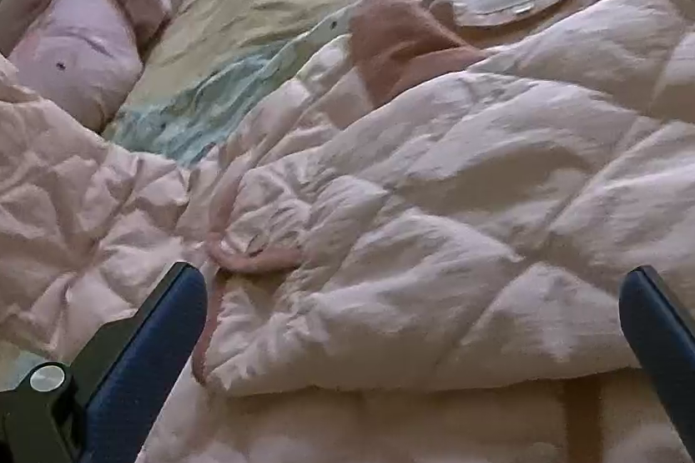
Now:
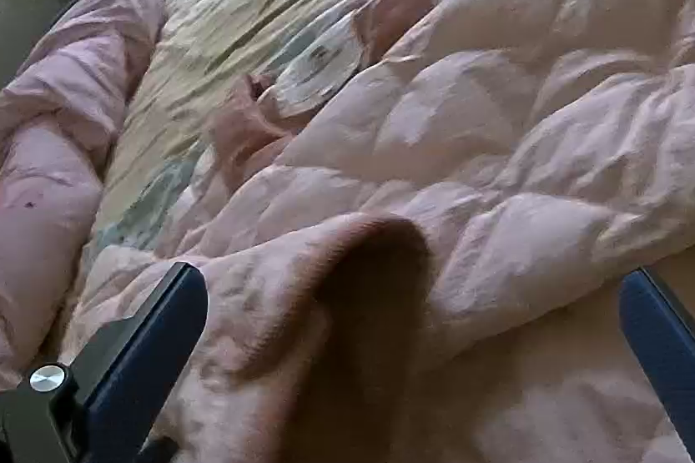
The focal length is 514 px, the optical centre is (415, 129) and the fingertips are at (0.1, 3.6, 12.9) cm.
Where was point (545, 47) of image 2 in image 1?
out of view
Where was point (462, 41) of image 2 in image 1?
out of view
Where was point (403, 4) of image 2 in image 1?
out of view
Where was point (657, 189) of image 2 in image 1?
out of view
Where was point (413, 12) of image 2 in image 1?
out of view
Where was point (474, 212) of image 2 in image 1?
out of view
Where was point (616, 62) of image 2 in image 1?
out of view
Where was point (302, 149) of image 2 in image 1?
[538, 59]
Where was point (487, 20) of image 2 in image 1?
out of view
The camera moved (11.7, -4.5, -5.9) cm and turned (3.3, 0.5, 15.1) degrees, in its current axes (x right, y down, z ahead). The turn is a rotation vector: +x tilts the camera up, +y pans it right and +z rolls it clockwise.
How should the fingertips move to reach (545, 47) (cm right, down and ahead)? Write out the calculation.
In image 1: out of view, so can't triangulate
Estimated depth ≈ 22.8 cm
Right of the camera ≈ 5.9 cm
Down from the camera ≈ -3.8 cm
Offset = (right, down, depth) - fingertips = (5.9, -3.8, 22.8) - (0.1, 3.6, 12.9) = (5.8, -7.4, 9.9) cm
Would closing now pinch that exact spot? no
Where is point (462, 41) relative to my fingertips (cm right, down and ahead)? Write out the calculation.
In image 1: out of view, so can't triangulate
Estimated depth ≈ 25.8 cm
Right of the camera = (x - centre x) * depth / focal length = (462 - 415) * 25.8 / 514 = 2.4 cm
Down from the camera = (y - centre y) * depth / focal length = (41 - 129) * 25.8 / 514 = -4.4 cm
Offset = (right, down, depth) - fingertips = (2.4, -4.4, 25.8) - (0.1, 3.6, 12.9) = (2.3, -8.0, 12.9) cm
Would closing now pinch that exact spot? no
